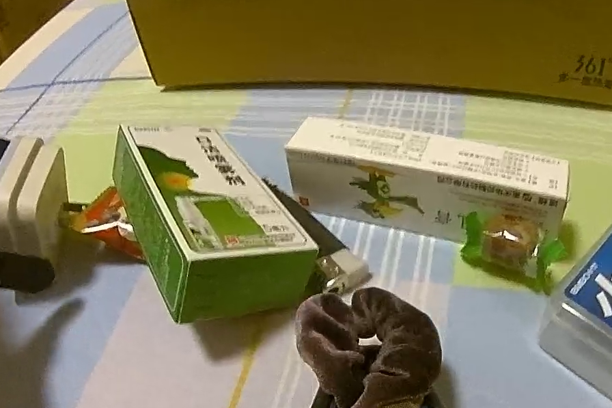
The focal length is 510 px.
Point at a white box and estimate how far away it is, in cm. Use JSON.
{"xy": [426, 183], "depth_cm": 21.2}
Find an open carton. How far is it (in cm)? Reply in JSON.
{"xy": [385, 2], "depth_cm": 26.4}
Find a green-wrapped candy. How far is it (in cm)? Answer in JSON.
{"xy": [511, 241], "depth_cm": 19.8}
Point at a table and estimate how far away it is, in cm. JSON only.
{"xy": [37, 405], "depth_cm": 18.4}
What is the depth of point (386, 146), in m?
0.217
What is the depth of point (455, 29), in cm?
27.2
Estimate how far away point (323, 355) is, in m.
0.128
